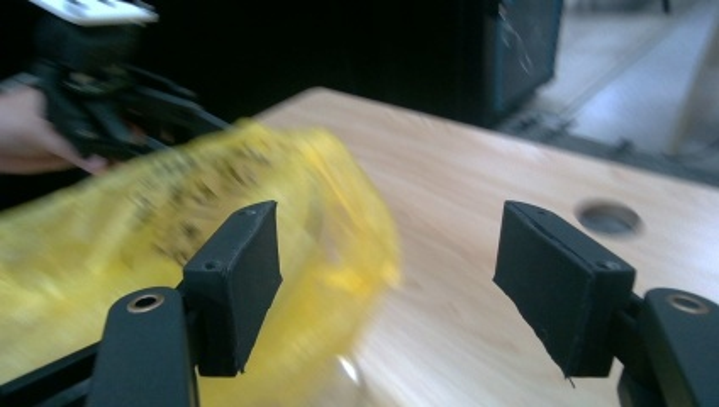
real distance the spot at 365,77 to the spot at 245,46 = 0.567m
the spot at 394,60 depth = 1.505m
distance camera to the spot at 590,258 = 0.069m
depth to the spot at 245,46 = 1.182m
the spot at 192,41 / the spot at 394,60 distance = 0.776m
d_depth(the spot at 365,77, the spot at 397,319) = 1.297m
distant one of the spot at 192,41, the spot at 397,114 = The spot at 192,41
